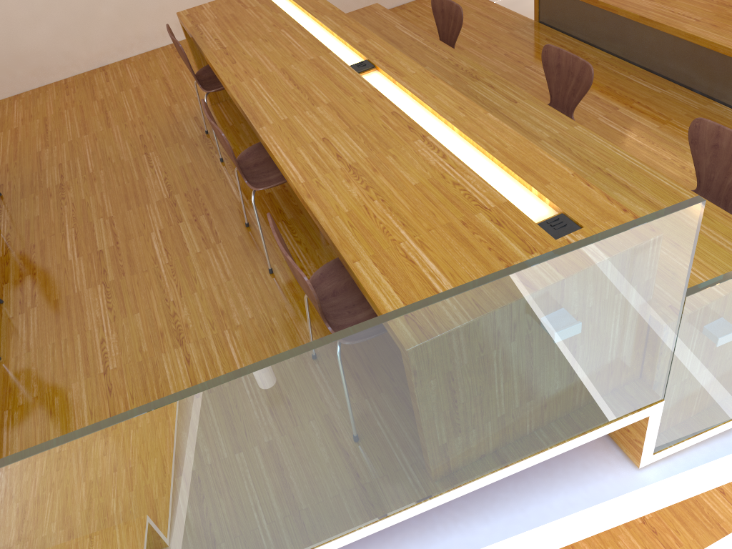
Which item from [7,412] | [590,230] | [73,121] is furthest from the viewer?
[73,121]

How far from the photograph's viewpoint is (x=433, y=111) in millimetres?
2388

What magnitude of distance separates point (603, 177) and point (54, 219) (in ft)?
9.26

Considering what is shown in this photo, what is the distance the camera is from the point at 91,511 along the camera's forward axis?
4.69 ft

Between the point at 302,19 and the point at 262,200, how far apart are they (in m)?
1.04

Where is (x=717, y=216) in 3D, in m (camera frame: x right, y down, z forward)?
(1.18, -0.20, 2.13)

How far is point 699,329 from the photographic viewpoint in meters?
1.81

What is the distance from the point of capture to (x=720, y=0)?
3.98m

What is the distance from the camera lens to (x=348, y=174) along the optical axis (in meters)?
2.15

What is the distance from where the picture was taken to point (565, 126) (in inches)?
107

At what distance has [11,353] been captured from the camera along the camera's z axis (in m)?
2.71

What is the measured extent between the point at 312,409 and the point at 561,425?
0.83 meters

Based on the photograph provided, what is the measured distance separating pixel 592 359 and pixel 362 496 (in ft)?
2.41

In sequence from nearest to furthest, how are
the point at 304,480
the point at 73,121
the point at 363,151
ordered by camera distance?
the point at 304,480 → the point at 363,151 → the point at 73,121

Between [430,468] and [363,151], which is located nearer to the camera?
[430,468]

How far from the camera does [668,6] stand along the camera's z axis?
406cm

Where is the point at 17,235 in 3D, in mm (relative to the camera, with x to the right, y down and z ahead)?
(-1881, -210, 3421)

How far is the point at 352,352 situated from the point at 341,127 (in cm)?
125

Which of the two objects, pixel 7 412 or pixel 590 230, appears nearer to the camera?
pixel 590 230

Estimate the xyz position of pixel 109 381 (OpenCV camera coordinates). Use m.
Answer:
(-1.00, 0.42, 2.48)

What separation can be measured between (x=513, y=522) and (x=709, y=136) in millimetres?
1614

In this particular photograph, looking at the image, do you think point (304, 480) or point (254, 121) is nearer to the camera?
point (304, 480)

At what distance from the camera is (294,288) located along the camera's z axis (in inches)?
106
